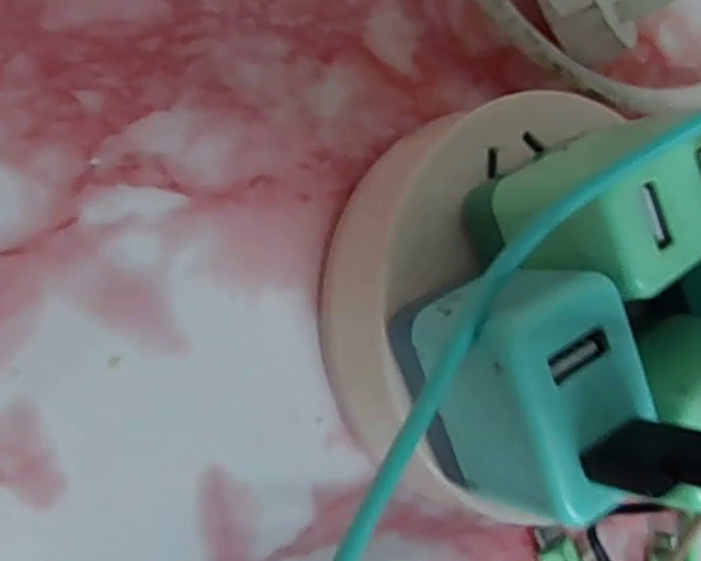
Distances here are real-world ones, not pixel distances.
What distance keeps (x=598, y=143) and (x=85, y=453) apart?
122 mm

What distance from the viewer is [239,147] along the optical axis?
196 millimetres

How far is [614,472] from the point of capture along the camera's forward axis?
0.136 metres

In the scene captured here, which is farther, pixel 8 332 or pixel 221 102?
pixel 221 102

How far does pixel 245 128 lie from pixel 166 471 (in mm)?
78

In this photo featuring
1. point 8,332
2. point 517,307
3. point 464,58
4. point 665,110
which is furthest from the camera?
point 665,110

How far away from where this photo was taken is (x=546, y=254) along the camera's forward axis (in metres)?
0.154

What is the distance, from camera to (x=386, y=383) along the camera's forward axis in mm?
186

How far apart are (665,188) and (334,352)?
81mm

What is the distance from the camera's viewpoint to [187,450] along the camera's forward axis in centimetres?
18.9

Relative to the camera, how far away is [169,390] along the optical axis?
188 millimetres

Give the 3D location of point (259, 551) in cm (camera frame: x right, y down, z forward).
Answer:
(-2.0, 6.2, 19.6)

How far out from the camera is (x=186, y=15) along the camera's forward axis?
0.192 m

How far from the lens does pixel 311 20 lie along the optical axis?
0.674ft

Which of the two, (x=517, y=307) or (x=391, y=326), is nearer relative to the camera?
(x=517, y=307)

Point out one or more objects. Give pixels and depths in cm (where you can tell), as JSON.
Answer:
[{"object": "blue-green plug", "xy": [539, 387], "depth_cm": 13.9}, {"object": "teal cord", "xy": [389, 481]}, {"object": "black cord", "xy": [649, 454]}, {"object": "round socket", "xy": [357, 283], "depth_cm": 18.7}]

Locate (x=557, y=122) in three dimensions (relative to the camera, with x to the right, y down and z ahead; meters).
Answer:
(0.049, -0.036, 0.199)

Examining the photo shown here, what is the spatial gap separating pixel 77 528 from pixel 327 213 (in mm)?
91
